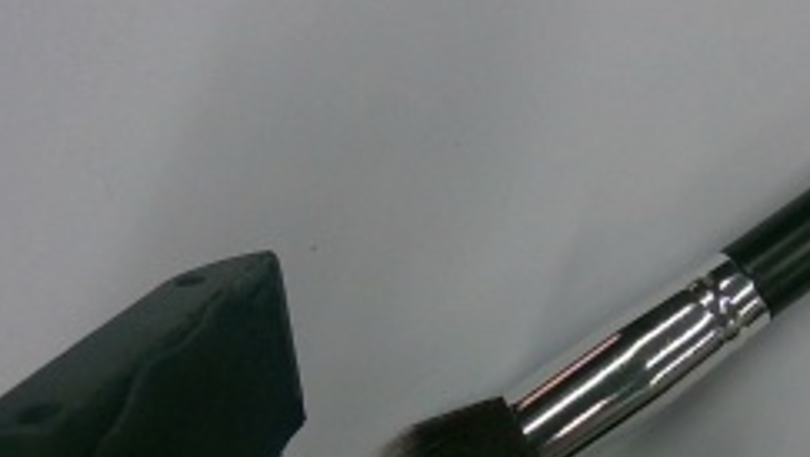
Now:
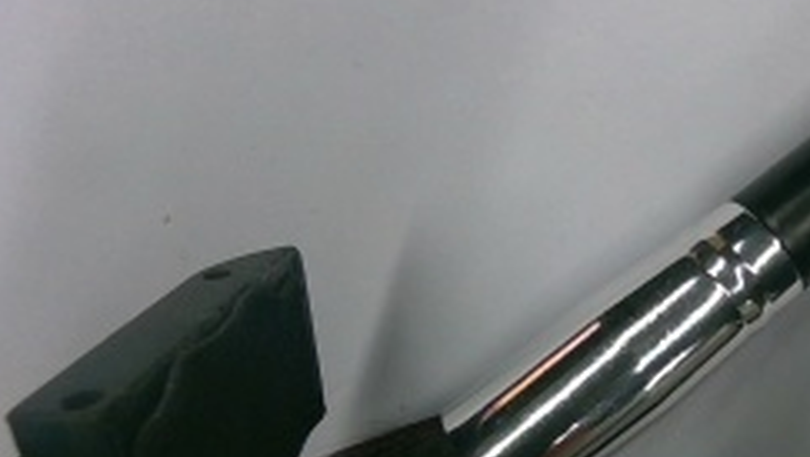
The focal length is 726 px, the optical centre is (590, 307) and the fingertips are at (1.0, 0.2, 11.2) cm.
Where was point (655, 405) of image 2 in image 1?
[657, 395]
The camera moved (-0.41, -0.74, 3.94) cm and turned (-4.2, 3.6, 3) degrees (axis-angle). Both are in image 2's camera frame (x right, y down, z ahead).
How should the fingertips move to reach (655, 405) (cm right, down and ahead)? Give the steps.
In image 1: (657, 395)
Lens distortion: small
With the camera's turn undone = (657, 395) rotated by (4.2, -3.6, -3) degrees = (614, 339)
Shift in y = 339 - 405 = -66 px
Pixels from centre = 339 - 307 = 32 px
Depth = (focal length * move down - pixels from centre * move ahead) / shift = (726 * (-0.74) - 32 * 3.94) / (-66) = (-537.24 - 126.08) / (-66) = -663.32 / (-66) = 10.1 cm
Right of the camera = (x - centre x) * depth / focal length = (655 - 590) * 10.1 / 726 = 0.9 cm
Down from the camera = (y - centre y) * depth / focal length = (405 - 307) * 10.1 / 726 = 1.4 cm
Offset = (right, down, depth) - fingertips = (0.9, 1.4, 10.1) - (1.0, 0.2, 11.2) = (-0.1, 1.2, -1.1) cm
Between the fingers? yes
